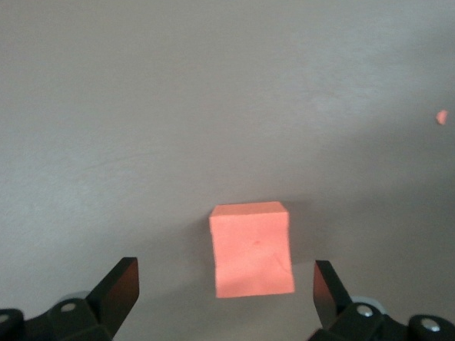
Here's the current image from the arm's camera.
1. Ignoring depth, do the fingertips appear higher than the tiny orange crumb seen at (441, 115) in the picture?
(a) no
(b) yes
a
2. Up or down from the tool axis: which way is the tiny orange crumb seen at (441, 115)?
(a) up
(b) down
a
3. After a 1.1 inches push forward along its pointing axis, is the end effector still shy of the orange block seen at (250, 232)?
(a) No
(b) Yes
b
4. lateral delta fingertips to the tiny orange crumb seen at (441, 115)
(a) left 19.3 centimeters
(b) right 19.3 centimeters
b
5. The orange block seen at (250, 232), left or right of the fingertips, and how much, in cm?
Right 1.4 centimeters
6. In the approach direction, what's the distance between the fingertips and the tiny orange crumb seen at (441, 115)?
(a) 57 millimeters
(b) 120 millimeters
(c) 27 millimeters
b
